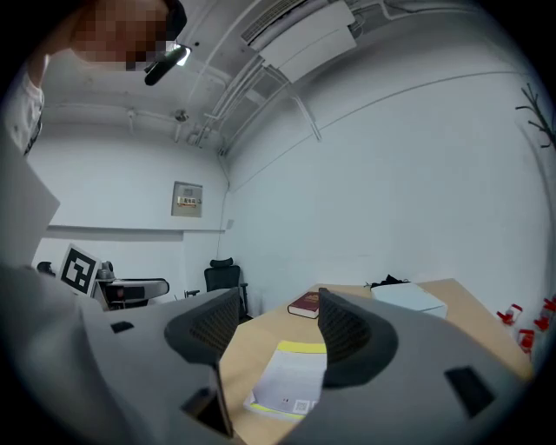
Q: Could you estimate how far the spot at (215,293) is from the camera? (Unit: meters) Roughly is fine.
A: Around 0.08 meters.
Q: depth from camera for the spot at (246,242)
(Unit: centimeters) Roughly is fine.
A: Depth: 179 centimeters.
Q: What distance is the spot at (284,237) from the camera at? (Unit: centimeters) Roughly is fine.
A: 131 centimeters or so.
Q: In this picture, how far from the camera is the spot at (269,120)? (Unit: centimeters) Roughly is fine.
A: 153 centimeters, roughly.
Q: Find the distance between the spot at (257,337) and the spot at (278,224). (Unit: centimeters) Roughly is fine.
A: 106 centimeters or so.
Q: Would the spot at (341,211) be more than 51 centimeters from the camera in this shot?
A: Yes.
